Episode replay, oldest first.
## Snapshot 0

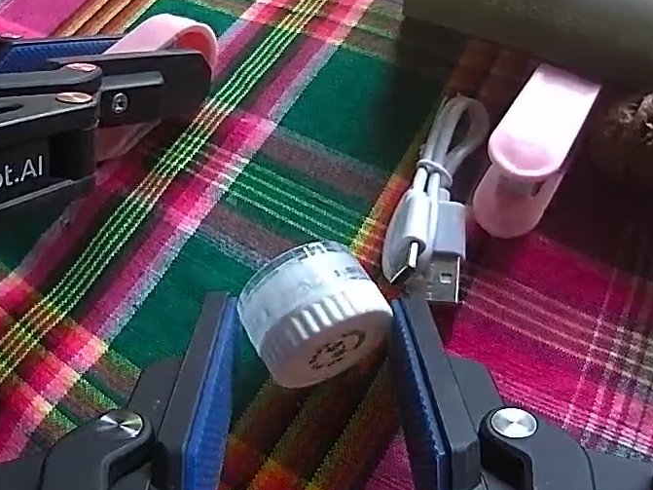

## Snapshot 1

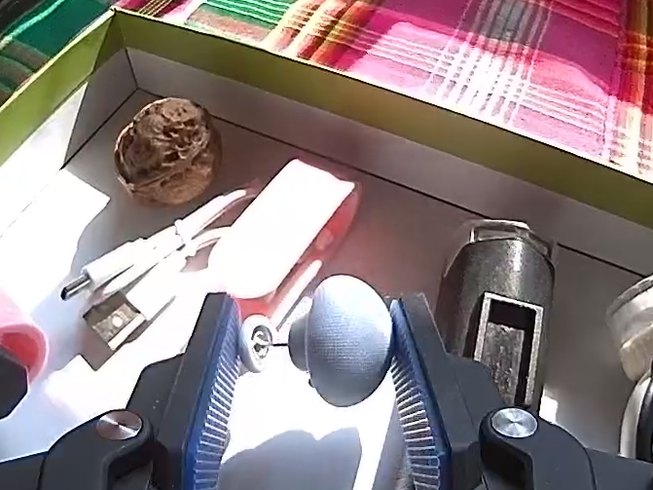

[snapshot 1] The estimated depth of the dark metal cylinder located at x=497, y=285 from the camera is 125 millimeters.
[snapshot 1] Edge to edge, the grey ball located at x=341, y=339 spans 21 millimeters.
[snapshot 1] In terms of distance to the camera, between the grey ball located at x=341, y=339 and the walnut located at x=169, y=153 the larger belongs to the walnut.
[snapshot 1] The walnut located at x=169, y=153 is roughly 29 millimeters across.
